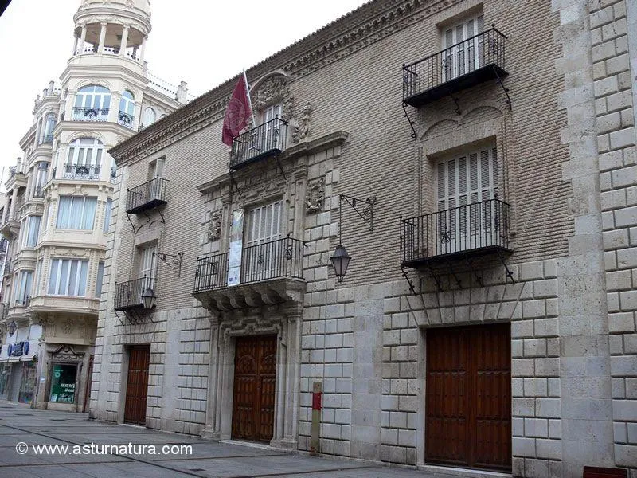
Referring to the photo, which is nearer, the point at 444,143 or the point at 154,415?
the point at 444,143

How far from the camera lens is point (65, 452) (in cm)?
1329

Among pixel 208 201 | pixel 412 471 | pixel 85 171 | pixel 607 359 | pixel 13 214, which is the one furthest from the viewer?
pixel 13 214

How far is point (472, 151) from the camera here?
13.7 metres

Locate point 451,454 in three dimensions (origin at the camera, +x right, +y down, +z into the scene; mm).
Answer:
(2555, 4151, 12742)

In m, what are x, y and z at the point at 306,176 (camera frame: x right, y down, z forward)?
(-0.30, -1.63, 17.20)

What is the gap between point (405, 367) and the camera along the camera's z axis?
44.8ft

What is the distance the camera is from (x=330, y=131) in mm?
17016

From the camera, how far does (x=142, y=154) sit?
2536 cm

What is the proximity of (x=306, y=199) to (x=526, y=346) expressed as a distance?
7.24m

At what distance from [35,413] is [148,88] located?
741 inches

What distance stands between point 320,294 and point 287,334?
1.44 metres

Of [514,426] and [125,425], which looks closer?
[514,426]

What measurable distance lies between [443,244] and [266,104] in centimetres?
832

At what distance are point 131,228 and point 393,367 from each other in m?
14.1

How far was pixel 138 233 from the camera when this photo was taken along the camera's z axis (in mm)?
24047

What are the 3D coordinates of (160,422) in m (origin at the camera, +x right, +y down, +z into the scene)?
(-4.95, 5.74, 20.69)

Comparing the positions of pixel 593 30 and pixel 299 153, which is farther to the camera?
pixel 299 153

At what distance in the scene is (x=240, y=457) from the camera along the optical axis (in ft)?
46.5

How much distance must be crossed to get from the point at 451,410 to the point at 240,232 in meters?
8.44

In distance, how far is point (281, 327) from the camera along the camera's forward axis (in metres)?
16.8

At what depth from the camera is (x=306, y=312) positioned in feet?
53.4

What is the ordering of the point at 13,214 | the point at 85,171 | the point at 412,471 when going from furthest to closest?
the point at 13,214 > the point at 85,171 > the point at 412,471
